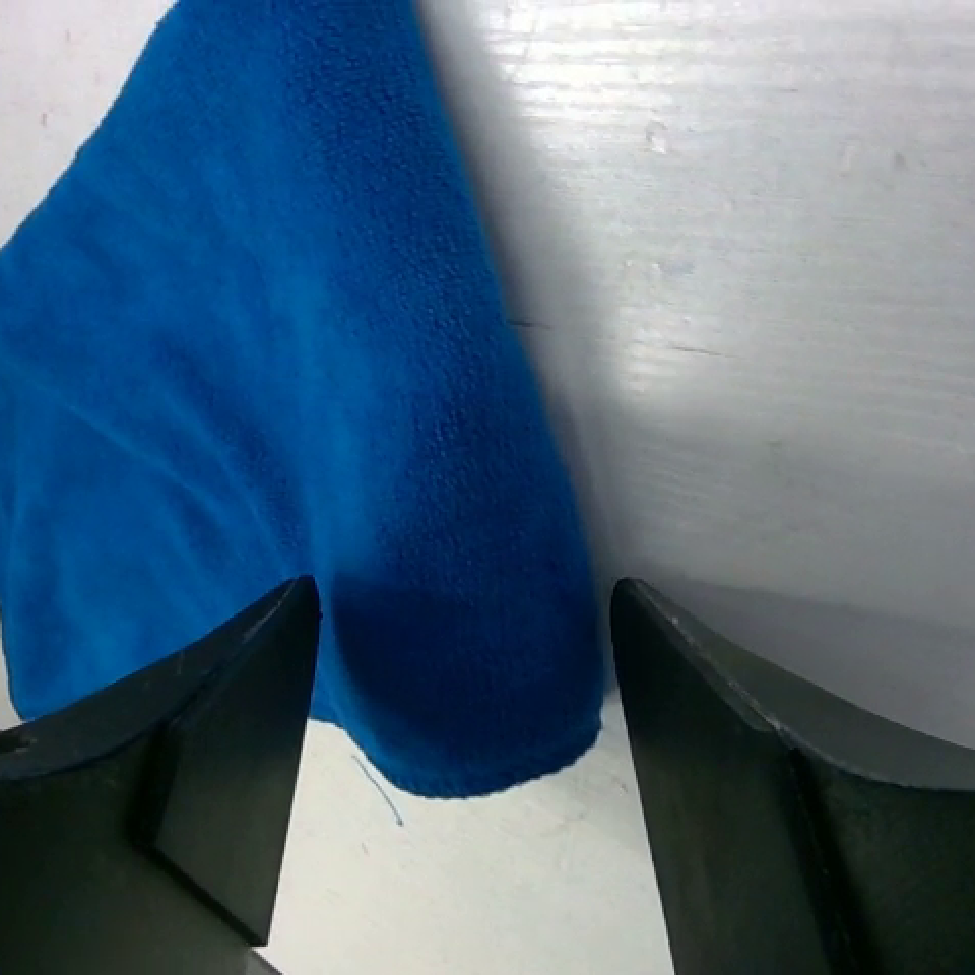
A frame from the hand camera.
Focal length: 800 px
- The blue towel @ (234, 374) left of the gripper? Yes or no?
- yes
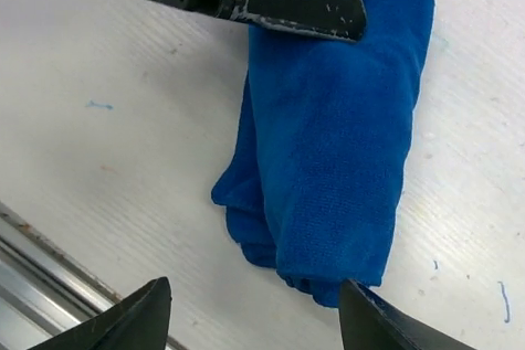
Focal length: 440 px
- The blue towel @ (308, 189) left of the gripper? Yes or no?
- no
